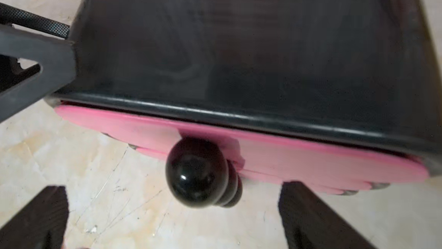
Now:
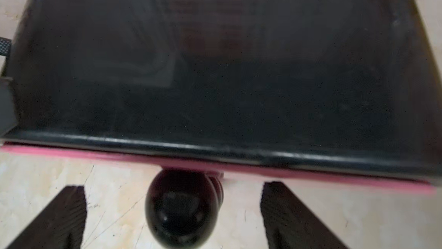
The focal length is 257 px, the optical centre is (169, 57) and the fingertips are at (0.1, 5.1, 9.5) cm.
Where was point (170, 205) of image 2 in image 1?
[187, 166]
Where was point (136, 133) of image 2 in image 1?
[163, 99]
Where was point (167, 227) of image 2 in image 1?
[184, 184]
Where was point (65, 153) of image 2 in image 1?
[105, 113]
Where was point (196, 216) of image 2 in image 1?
[208, 179]
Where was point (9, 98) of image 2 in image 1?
[72, 56]
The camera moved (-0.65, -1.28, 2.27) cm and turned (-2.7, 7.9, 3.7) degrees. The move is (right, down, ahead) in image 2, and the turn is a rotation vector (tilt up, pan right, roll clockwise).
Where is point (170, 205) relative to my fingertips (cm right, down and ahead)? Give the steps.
Same point in image 1: (187, 166)
Lens distortion: small
Without the rotation = (187, 166) rotated by (2.7, -7.9, -3.7) degrees = (158, 152)
Parallax in y = 152 - 205 = -53 px
Pixels from centre = 152 - 57 = 95 px
Depth = (focal length * move down - pixels from centre * move ahead) / parallax = (257 * (-1.28) - 95 * 2.27) / (-53) = (-328.96 - 215.65) / (-53) = -544.61 / (-53) = 10.3 cm
Right of the camera: about 0.0 cm
Down from the camera: about 5.5 cm
From the fingertips = (right, down, depth) - fingertips = (0.0, 5.5, 10.3) - (0.1, 5.1, 9.5) = (-0.1, 0.4, 0.8) cm
Would closing now pinch that exact spot? yes
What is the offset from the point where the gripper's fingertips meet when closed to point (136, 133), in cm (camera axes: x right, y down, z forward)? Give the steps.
Same point in image 1: (163, 99)
Lens distortion: small
Without the rotation = (163, 99) rotated by (2.7, -7.9, -3.7) degrees = (130, 89)
Parallax in y = 89 - 133 = -44 px
Pixels from centre = 89 - 57 = 32 px
Depth = (focal length * move down - pixels from centre * move ahead) / parallax = (257 * (-1.28) - 32 * 2.27) / (-44) = (-328.96 - 72.64) / (-44) = -401.6 / (-44) = 9.1 cm
Right of the camera: about -1.2 cm
Down from the camera: about 2.5 cm
From the fingertips = (right, down, depth) - fingertips = (-1.2, 2.5, 9.1) - (0.1, 5.1, 9.5) = (-1.3, -2.6, -0.4) cm
Would closing now pinch that exact spot? no
